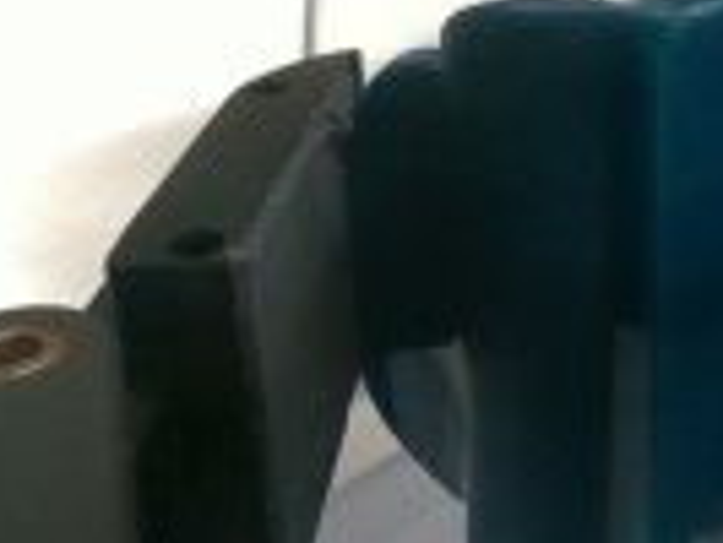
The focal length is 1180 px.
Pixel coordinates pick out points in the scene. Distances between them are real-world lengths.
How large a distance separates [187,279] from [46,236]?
0.304 m

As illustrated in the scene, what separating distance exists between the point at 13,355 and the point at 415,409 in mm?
43

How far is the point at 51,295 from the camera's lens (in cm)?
36.5

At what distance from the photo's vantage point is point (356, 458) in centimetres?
39.1

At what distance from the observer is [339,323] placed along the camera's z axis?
98mm

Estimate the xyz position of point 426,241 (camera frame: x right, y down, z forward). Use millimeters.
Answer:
(6, -3, 98)

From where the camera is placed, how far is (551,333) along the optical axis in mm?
90

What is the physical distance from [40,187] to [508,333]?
30.6cm

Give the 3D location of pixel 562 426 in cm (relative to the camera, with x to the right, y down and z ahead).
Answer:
(1.6, 1.2, 9.2)

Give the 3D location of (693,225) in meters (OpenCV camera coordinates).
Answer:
(0.024, -0.003, 0.084)

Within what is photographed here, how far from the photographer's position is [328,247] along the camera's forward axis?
0.315ft

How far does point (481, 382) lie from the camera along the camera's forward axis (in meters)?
0.096

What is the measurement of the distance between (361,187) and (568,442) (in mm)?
27

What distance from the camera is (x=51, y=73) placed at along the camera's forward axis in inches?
15.73

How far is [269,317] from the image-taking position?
0.083 metres

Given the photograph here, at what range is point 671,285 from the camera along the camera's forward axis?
0.276ft
